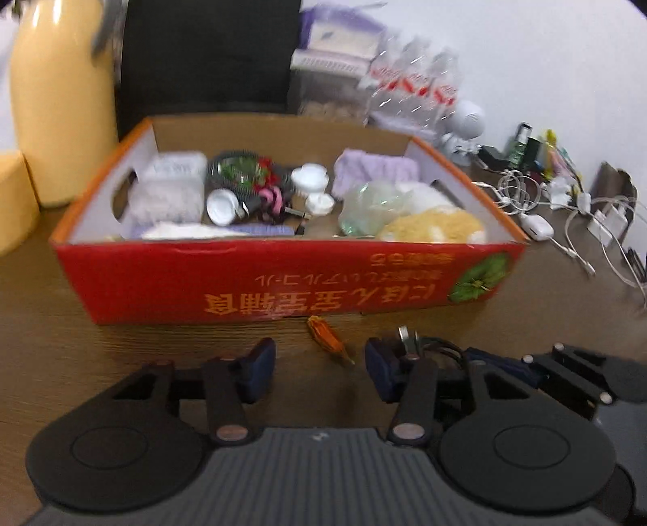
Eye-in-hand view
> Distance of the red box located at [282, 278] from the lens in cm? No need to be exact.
About 16cm
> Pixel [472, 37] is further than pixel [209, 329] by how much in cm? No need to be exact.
About 22cm
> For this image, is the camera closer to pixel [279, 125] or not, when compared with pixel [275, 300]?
No
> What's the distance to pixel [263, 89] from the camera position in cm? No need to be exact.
About 36cm
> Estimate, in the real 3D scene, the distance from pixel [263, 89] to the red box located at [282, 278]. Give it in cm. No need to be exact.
About 33cm
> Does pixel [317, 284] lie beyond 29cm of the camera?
No
